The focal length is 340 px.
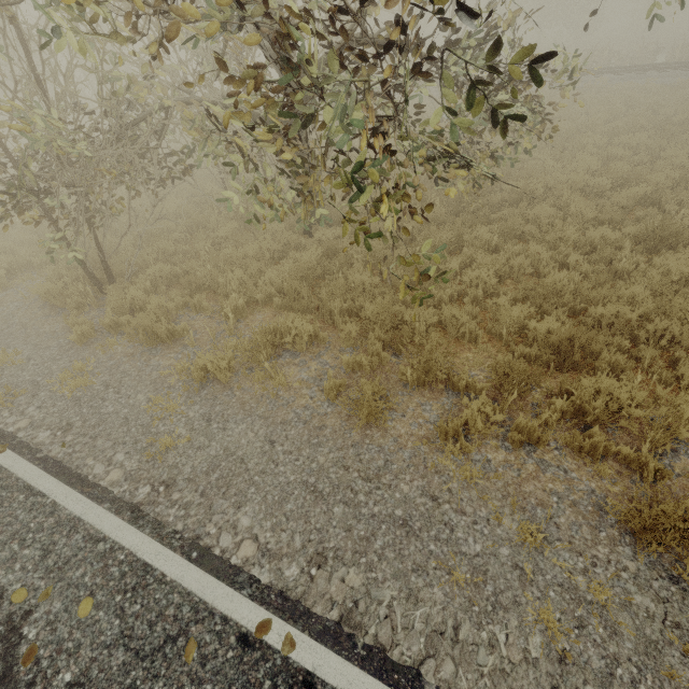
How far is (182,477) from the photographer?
4043 mm

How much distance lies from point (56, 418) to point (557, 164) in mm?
13676

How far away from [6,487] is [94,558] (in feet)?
5.54

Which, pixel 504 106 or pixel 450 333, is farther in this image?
pixel 450 333

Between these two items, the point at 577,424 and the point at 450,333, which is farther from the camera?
the point at 450,333

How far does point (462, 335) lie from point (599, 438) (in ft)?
7.78

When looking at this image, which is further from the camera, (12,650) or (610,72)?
(610,72)

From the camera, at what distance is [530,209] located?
7.91m

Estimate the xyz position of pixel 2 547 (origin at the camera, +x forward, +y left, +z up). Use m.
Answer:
(3.45, 3.42, -2.03)

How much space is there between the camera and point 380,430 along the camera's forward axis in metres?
4.26

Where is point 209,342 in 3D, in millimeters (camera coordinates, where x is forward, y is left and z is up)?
(5609, 2200, 26)

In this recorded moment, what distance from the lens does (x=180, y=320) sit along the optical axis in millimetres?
6469

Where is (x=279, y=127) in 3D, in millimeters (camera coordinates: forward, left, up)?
(3217, 608, 2026)

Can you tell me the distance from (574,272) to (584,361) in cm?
190

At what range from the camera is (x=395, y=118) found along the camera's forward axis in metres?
3.25

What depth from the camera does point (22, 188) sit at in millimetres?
5789

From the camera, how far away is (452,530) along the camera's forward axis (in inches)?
132

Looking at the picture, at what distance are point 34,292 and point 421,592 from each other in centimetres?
841

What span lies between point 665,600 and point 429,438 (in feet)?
7.49

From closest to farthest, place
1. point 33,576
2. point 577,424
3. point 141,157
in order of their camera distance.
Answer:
point 33,576, point 577,424, point 141,157

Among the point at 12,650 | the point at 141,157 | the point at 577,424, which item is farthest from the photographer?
the point at 141,157

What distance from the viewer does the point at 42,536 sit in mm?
3502

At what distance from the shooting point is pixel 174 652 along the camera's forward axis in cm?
271
